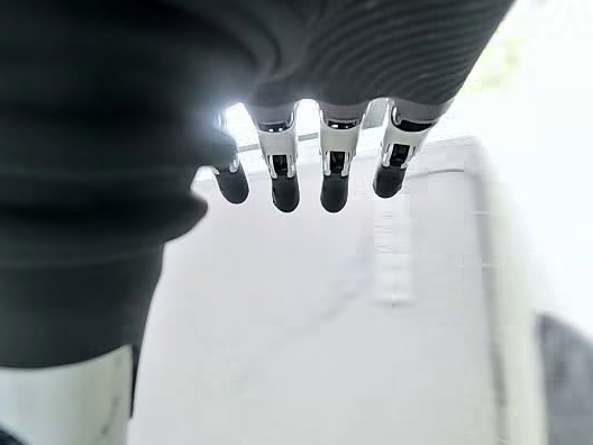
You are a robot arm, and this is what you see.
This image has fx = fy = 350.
- farther from camera: the spot at 358,46 or the spot at 499,305?
Options: the spot at 499,305 | the spot at 358,46
- the spot at 499,305
- I need to know: is the spot at 282,124 nearer the camera than the spot at 340,373 is?
Options: No | Yes
- Yes
- delta depth the spot at 229,306 vs the spot at 400,166?
Options: 45.0cm | 69.0cm
- 69.0cm
- Need depth of the spot at 519,347 from the camera.
Options: 95.4cm | 48.6cm
- 48.6cm
- Can you estimate how far the spot at 358,46 is from the spot at 229,306?
Options: 126.8cm | 85.4cm | 188.2cm
- 85.4cm
- what's the real distance the spot at 340,373 to the spot at 519,347
Options: 86.0cm | 40.9cm
- 40.9cm
